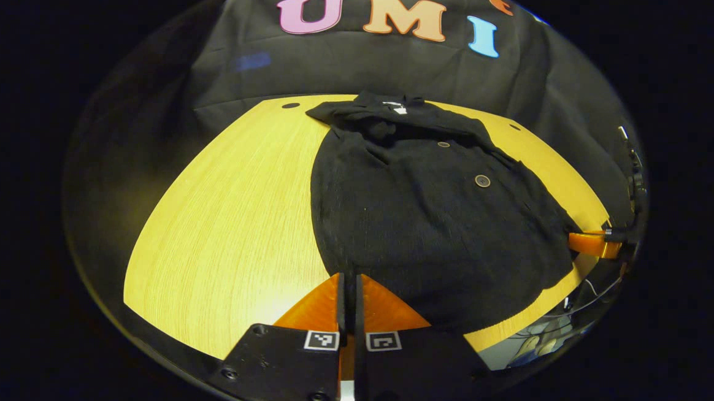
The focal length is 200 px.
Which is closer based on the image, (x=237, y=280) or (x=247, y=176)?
(x=237, y=280)

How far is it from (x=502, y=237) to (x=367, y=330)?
0.16 metres

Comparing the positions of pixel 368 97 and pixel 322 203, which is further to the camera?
pixel 368 97

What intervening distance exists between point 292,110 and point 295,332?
51.8 cm

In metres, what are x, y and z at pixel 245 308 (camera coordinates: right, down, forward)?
(-0.084, 0.094, 0.107)

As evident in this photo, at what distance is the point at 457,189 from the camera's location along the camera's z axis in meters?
0.20

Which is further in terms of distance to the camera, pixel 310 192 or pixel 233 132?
pixel 233 132

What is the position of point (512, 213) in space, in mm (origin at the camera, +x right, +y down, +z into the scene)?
(179, 17, 171)

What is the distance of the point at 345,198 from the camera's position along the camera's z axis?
0.631ft

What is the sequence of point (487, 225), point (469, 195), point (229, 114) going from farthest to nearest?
point (229, 114) > point (469, 195) > point (487, 225)

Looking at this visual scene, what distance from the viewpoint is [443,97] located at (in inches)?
27.02

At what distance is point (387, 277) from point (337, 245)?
0.163 ft

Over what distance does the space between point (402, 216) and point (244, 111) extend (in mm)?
865

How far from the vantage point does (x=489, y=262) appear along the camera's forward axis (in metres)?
0.13

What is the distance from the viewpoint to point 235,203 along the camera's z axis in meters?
0.19

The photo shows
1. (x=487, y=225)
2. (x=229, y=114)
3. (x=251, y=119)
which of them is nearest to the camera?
(x=487, y=225)

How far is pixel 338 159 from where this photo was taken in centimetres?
24.2

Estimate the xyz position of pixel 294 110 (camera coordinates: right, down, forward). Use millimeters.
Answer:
(-163, -267, 436)

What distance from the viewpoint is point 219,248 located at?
0.473 feet

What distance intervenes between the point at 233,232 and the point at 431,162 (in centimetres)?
24.7

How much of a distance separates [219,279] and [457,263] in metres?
0.20

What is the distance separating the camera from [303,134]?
1.033ft

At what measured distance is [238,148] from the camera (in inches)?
11.12
